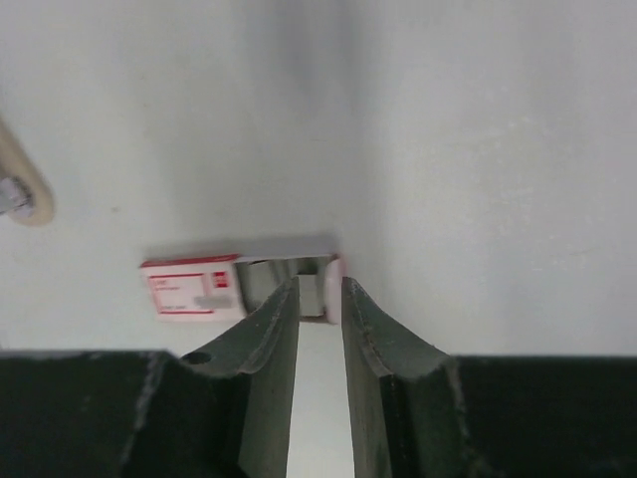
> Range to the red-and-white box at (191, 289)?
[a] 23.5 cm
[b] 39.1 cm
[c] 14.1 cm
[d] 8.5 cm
[a] 23.5 cm
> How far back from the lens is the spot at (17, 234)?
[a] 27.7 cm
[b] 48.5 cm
[a] 27.7 cm
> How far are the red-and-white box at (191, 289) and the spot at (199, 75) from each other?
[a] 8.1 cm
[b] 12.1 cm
[b] 12.1 cm
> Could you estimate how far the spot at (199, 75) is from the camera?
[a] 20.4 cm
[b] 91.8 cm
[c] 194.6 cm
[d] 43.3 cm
[a] 20.4 cm
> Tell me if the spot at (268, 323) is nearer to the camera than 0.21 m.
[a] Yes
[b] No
[a] Yes
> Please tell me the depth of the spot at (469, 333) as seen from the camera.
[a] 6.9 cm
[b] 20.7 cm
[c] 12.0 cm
[b] 20.7 cm
